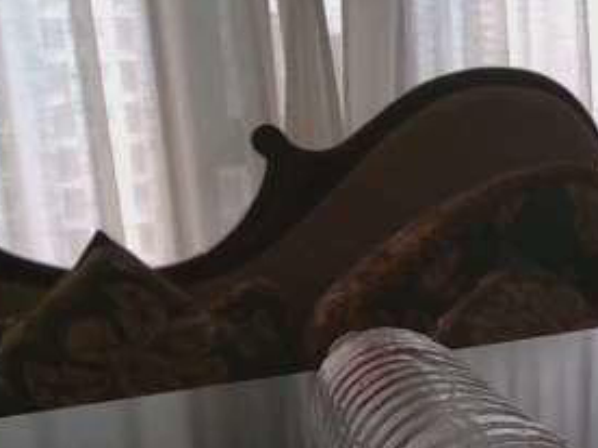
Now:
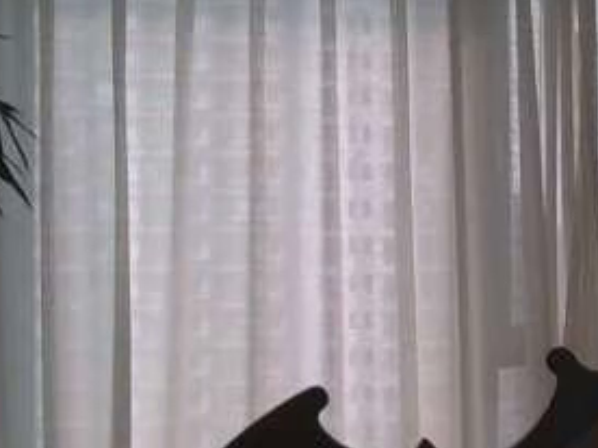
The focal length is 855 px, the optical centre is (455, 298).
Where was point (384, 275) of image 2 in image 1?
[66, 61]
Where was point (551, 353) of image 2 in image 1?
[256, 132]
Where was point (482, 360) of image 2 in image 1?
[192, 154]
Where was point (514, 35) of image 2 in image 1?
out of view
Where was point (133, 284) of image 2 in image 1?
out of view
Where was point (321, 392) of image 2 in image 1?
out of view
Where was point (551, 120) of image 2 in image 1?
out of view
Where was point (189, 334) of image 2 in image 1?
out of view
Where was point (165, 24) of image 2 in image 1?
out of view
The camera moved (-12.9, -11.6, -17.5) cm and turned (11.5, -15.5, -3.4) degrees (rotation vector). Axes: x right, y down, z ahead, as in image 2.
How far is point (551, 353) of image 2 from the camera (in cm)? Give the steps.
In image 1: (256, 132)
Lens distortion: small
Without the rotation = (256, 132) rotated by (-11.5, 15.5, 3.4) degrees = (498, 304)
Parallax in x = 498 - 551 = -53 px
Pixels from centre = 498 - 455 = 43 px
Depth = (focal length * move right - pixels from centre * move ahead) / parallax = (855 * (-12.9) - 43 * (-17.5)) / (-53) = (-11029.5 - (-752.5)) / (-53) = -10277 / (-53) = 193.9 cm
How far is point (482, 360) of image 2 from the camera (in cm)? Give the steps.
In image 1: (192, 154)
Lens distortion: small
Without the rotation = (192, 154) rotated by (-11.5, 15.5, 3.4) degrees = (437, 323)
Parallax in x = 437 - 482 = -45 px
Pixels from centre = 437 - 455 = -18 px
Depth = (focal length * move right - pixels from centre * move ahead) / parallax = (855 * (-12.9) - (-18) * (-17.5)) / (-45) = (-11029.5 - 315) / (-45) = -11344.5 / (-45) = 252.1 cm
